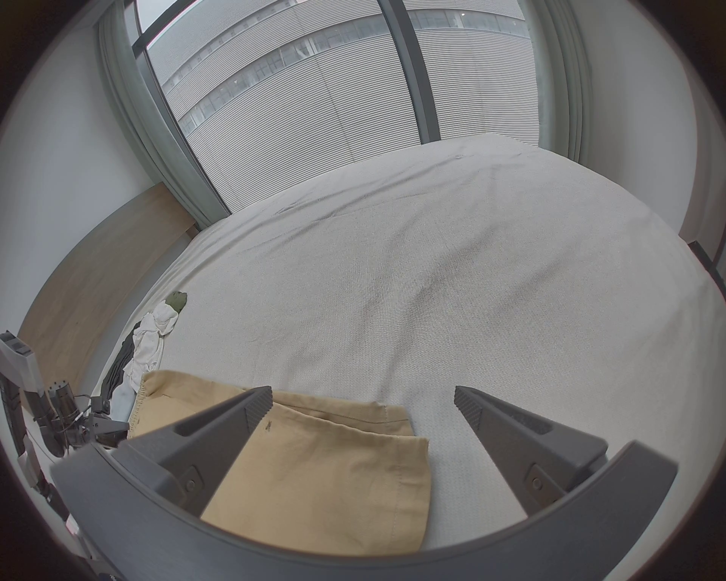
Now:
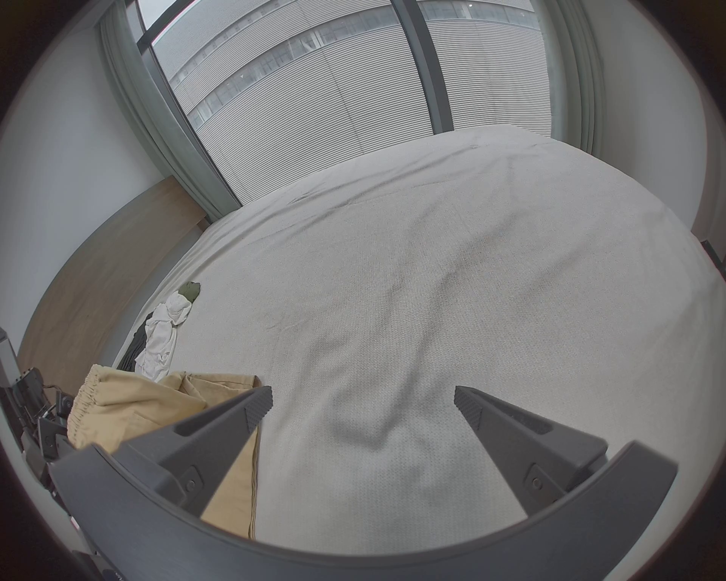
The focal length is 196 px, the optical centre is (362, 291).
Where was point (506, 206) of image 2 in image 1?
[486, 218]
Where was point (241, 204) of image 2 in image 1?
[230, 212]
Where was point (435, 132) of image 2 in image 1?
[422, 141]
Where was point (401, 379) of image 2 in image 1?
[372, 394]
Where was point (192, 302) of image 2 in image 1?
[178, 312]
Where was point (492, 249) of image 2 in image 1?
[468, 264]
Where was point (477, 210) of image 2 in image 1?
[457, 222]
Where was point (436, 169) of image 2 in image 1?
[420, 180]
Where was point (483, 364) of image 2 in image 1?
[452, 380]
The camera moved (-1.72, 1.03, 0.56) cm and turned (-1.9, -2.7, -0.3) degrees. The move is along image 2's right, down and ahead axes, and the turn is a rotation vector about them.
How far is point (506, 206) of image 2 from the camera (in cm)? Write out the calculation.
In image 1: (486, 218)
Lens distortion: too large to triangulate
Depth ≈ 25.1 cm
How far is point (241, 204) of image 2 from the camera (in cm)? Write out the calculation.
In image 1: (230, 212)
Lens distortion: too large to triangulate
Depth ≈ 117.5 cm
